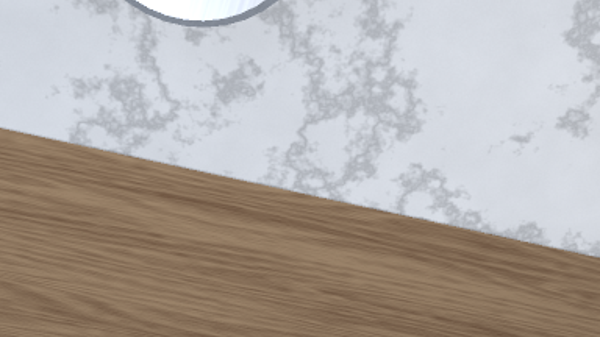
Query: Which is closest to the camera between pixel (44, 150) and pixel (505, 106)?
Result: pixel (505, 106)
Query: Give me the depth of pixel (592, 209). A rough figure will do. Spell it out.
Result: thirty-nine centimetres
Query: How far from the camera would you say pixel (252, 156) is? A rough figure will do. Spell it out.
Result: thirty-seven centimetres
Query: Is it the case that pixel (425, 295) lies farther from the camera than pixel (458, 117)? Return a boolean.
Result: true
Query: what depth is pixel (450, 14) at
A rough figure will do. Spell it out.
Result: thirty-four centimetres
